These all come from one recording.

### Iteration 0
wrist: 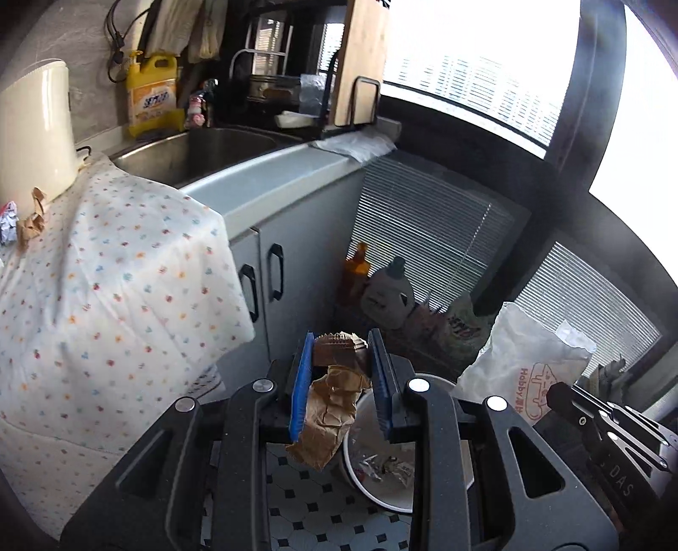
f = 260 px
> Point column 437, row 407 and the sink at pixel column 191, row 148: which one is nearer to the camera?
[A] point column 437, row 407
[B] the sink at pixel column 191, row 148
A

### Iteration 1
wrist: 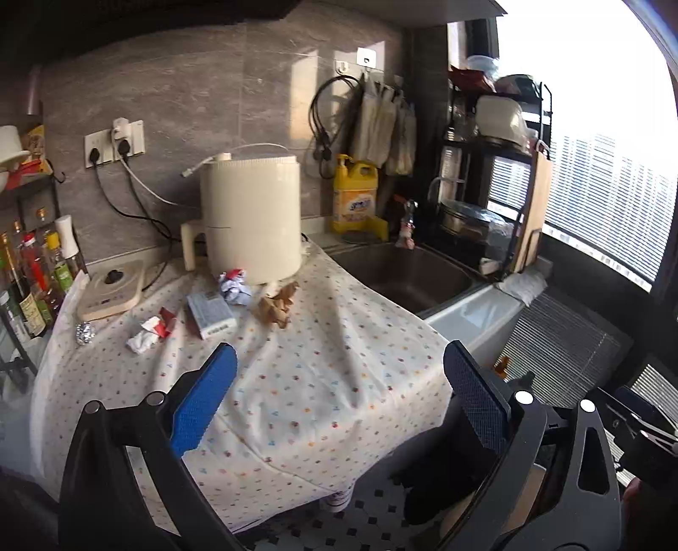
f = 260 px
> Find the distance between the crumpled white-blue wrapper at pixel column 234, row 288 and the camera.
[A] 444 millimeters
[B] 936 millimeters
A
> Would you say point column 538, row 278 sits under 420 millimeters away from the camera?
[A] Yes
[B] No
B
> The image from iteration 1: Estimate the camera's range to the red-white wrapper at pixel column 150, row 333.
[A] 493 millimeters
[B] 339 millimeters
B
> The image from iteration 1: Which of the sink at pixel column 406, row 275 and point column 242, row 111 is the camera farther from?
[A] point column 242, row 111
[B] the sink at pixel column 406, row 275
B
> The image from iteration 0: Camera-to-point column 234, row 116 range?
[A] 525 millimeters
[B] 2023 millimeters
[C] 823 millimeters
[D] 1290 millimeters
A
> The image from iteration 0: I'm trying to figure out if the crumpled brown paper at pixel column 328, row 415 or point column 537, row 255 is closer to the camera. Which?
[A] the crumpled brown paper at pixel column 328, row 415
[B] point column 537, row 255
A
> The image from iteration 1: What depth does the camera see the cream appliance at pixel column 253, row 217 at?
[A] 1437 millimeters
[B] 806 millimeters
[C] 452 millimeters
C
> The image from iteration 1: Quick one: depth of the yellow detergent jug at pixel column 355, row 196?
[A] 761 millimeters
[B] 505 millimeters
A
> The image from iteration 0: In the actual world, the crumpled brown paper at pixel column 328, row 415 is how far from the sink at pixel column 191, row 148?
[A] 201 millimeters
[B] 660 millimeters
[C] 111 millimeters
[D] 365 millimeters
B
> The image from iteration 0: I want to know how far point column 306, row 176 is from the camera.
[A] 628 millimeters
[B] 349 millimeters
B
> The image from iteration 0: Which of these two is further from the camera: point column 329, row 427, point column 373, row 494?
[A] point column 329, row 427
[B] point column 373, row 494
B
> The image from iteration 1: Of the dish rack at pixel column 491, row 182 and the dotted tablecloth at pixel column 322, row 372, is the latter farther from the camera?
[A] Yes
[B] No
B
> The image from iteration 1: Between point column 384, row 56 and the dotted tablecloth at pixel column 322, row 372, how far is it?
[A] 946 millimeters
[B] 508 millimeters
A
